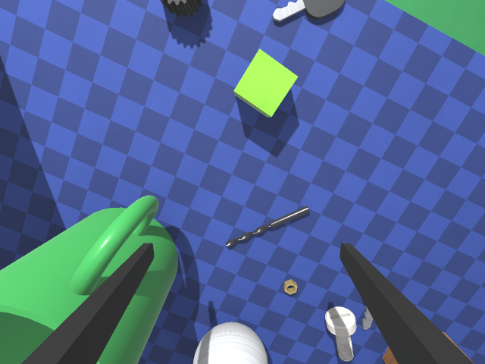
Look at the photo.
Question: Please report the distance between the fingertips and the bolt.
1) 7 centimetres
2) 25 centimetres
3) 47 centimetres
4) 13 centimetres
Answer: 4

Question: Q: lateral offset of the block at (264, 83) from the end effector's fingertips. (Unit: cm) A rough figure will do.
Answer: 1 centimetre to the right.

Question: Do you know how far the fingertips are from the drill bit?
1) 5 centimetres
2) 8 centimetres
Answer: 2

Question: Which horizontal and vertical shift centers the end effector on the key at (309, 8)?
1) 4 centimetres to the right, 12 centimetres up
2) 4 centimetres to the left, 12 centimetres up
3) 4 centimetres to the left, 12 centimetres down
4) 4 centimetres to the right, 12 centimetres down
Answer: 1

